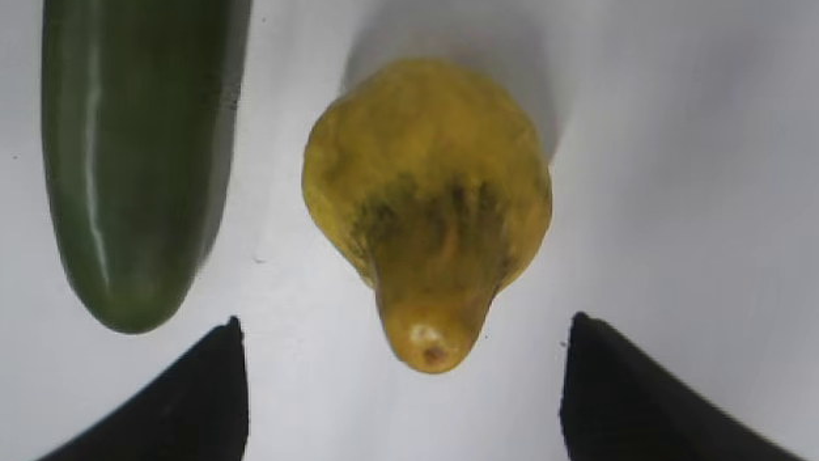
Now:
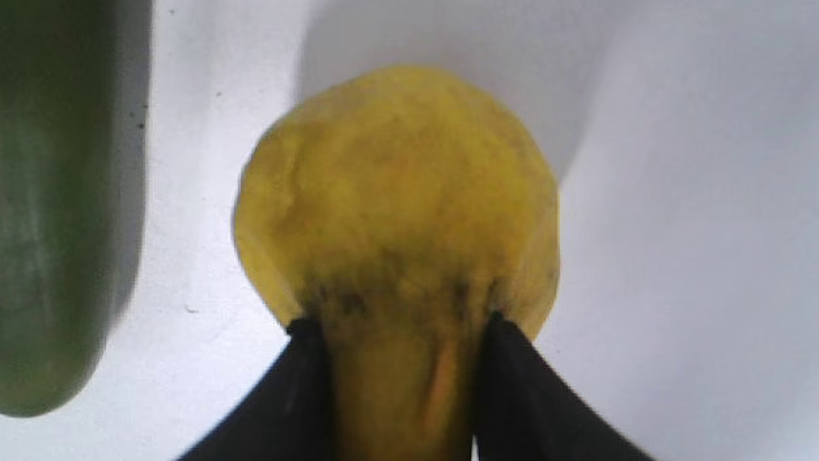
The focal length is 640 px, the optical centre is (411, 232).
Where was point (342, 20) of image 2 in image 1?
[385, 28]
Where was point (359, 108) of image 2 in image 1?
[395, 79]
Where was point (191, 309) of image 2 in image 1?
[259, 260]
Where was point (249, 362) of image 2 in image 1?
[301, 308]
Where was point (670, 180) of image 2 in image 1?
[639, 156]
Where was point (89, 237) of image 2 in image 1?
[192, 185]
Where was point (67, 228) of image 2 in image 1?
[179, 174]
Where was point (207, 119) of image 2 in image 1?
[282, 103]
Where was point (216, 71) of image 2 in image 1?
[291, 66]
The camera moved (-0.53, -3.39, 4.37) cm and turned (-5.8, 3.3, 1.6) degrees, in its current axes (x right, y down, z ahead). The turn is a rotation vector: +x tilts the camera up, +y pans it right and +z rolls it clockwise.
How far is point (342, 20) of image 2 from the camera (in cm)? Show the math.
In image 1: (385, 28)
Lens distortion: small
With the camera's turn undone = (385, 28) rotated by (5.8, -3.3, -1.6) degrees = (339, -46)
Disparity in y = -46 - 20 = -66 px
Pixels from centre = -46 - 232 = -278 px
Depth = (focal length * move down - pixels from centre * move ahead) / disparity = (640 * (-3.39) - (-278) * 4.37) / (-66) = (-2169.6 - (-1214.86)) / (-66) = -954.74 / (-66) = 14.5 cm
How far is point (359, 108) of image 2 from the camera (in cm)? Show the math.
In image 1: (395, 79)
Lens distortion: small
With the camera's turn undone = (395, 79) rotated by (5.8, -3.3, -1.6) degrees = (352, 9)
Disparity in y = 9 - 108 = -99 px
Pixels from centre = 9 - 232 = -223 px
Depth = (focal length * move down - pixels from centre * move ahead) / disparity = (640 * (-3.39) - (-223) * 4.37) / (-99) = (-2169.6 - (-974.51)) / (-99) = -1195.09 / (-99) = 12.1 cm
